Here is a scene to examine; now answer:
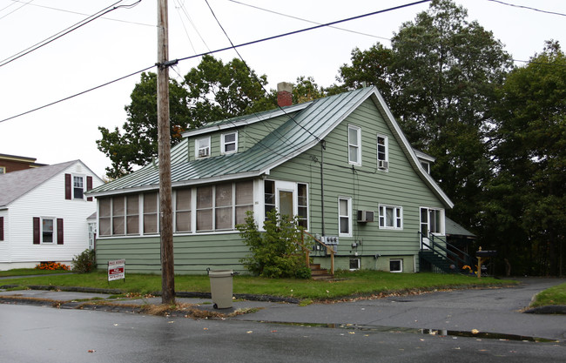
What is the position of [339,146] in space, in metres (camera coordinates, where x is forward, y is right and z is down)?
(23.67, 2.39, -1.48)

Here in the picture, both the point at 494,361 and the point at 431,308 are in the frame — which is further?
the point at 431,308

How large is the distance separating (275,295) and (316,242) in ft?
22.7

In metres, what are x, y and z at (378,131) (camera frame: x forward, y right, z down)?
(26.11, 4.48, -2.33)

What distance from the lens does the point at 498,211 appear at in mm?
33844

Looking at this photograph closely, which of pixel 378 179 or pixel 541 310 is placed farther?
pixel 378 179

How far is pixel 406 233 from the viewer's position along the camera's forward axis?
27.3 metres

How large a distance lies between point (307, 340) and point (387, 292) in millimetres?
8023

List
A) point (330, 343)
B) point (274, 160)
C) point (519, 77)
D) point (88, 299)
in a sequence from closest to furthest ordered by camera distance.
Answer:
point (330, 343) → point (88, 299) → point (274, 160) → point (519, 77)

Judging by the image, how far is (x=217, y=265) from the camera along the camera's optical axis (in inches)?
826

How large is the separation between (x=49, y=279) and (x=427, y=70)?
92.4 feet

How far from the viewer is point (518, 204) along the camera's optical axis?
3347 cm

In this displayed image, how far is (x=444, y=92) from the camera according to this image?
3875 centimetres

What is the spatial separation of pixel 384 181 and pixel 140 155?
2623cm

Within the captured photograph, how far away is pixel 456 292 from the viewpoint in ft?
59.1

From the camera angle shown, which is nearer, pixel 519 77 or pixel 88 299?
pixel 88 299

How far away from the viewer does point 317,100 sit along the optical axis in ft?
88.6

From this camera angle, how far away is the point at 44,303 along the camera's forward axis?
16344 millimetres

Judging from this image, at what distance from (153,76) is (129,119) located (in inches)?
163

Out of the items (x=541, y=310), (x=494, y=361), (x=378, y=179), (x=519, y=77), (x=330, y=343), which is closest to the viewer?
(x=494, y=361)

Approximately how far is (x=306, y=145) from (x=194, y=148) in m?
6.19

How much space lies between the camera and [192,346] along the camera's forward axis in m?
8.51

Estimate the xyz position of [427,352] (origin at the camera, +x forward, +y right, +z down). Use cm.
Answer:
(771, 201, 238)
